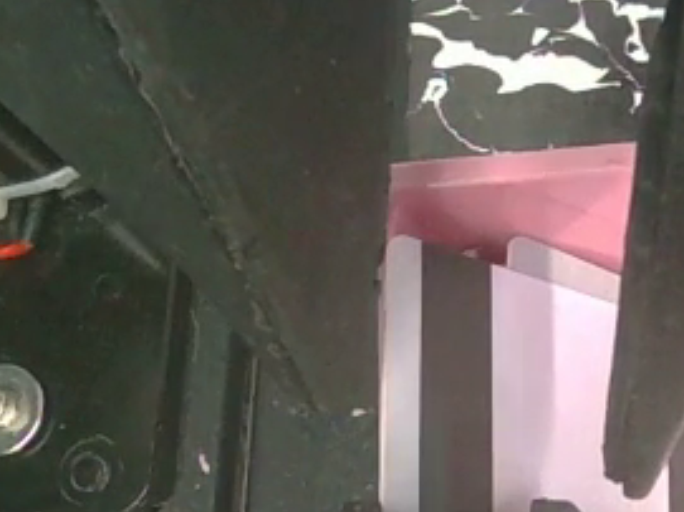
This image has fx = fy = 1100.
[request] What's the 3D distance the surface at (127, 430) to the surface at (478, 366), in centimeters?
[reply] 11.0
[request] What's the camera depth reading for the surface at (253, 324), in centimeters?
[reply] 12.0
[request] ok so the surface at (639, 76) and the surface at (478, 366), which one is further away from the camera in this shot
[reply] surface at (639, 76)
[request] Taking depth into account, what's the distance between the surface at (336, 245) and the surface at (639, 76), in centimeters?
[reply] 13.0
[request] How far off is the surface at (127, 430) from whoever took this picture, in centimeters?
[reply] 23.4
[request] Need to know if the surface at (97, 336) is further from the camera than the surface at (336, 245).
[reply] yes
